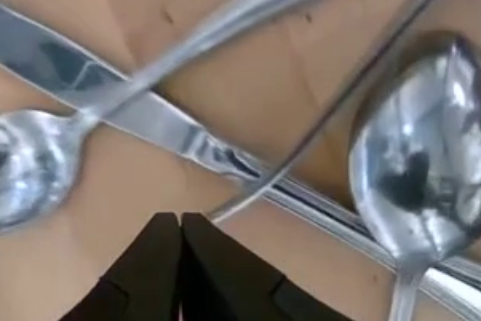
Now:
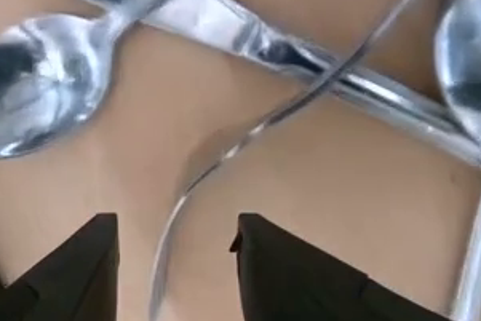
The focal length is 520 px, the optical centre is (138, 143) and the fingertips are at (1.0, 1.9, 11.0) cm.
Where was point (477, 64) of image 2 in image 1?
[390, 173]
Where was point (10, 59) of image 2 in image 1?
out of view
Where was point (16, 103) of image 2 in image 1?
out of view
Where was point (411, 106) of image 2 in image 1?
[332, 211]
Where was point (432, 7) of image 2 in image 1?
[348, 126]
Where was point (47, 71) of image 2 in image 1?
[20, 163]
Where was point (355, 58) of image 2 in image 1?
[285, 166]
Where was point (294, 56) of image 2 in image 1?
[233, 162]
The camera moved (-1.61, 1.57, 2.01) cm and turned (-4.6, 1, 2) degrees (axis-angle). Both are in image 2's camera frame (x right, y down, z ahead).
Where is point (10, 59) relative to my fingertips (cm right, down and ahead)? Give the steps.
Match in image 1: out of view, so can't triangulate
Depth ≈ 16.4 cm
Right of the camera = (x − centre x) × depth ÷ focal length = (10 − 138) × 16.4 ÷ 520 = -4.0 cm
Down from the camera = (y − centre y) × depth ÷ focal length = (59 − 143) × 16.4 ÷ 520 = -2.6 cm
From the fingertips = (right, down, depth) − fingertips = (-4.0, -2.6, 16.4) − (1.0, 1.9, 11.0) = (-5.0, -4.5, 5.4) cm
Would closing now pinch that exact spot? no
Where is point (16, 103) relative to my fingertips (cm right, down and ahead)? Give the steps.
Match in image 1: out of view, so can't triangulate
Depth ≈ 16.6 cm
Right of the camera = (x − centre x) × depth ÷ focal length = (16 − 138) × 16.6 ÷ 520 = -3.9 cm
Down from the camera = (y − centre y) × depth ÷ focal length = (103 − 143) × 16.6 ÷ 520 = -1.3 cm
From the fingertips = (right, down, depth) − fingertips = (-3.9, -1.3, 16.6) − (1.0, 1.9, 11.0) = (-4.9, -3.2, 5.6) cm
Would closing now pinch that exact spot? no
